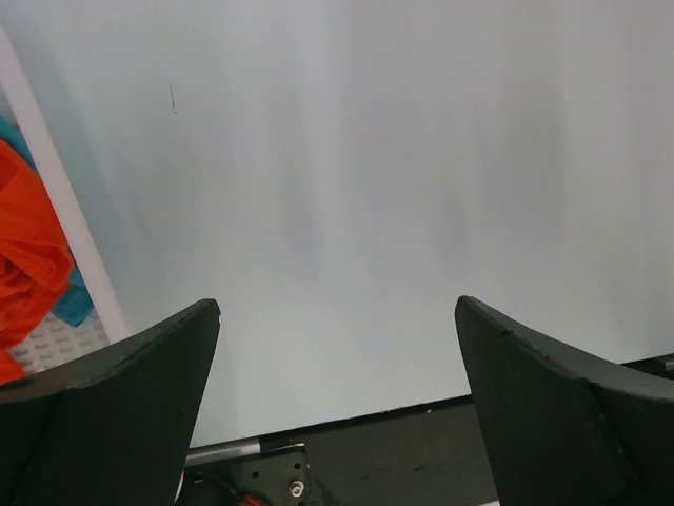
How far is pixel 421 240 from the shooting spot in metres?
0.409

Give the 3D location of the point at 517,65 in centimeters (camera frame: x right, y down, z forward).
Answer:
(18.1, -19.5, 41.7)

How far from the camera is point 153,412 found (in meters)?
0.098

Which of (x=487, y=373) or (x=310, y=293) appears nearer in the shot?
(x=487, y=373)

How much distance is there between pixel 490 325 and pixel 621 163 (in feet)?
1.487

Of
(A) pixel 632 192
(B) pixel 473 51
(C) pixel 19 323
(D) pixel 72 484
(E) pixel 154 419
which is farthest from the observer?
(A) pixel 632 192

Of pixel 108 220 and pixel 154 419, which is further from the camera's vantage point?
pixel 108 220

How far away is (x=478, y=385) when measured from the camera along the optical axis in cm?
12.6

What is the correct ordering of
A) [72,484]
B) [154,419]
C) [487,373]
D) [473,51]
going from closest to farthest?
1. [72,484]
2. [154,419]
3. [487,373]
4. [473,51]

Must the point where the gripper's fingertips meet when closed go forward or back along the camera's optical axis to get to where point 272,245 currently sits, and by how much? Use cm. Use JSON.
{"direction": "forward", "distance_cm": 22.7}

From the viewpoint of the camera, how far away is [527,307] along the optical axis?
0.445 m

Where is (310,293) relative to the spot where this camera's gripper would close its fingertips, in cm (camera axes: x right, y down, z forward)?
(-2.7, 1.7, 23.9)

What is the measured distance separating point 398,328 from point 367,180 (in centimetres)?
14.9

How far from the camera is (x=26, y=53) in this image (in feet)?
1.050

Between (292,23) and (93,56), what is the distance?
167 millimetres

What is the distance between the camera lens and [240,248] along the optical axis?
0.370m

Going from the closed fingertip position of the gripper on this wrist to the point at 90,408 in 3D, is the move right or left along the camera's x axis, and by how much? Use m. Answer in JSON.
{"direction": "left", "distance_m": 0.043}

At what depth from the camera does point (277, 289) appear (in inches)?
14.99

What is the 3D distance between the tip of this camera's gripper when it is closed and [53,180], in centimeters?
20.2

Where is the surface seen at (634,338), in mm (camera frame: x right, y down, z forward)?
(349, 98, 484)

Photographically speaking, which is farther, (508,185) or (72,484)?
(508,185)

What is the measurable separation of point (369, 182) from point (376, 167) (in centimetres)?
1.7

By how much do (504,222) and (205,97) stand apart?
31.5 cm

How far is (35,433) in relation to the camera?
0.061m

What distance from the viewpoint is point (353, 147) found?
38.5 cm

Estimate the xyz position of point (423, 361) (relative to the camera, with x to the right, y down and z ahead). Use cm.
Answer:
(8.6, 10.7, 42.2)

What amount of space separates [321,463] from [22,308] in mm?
295
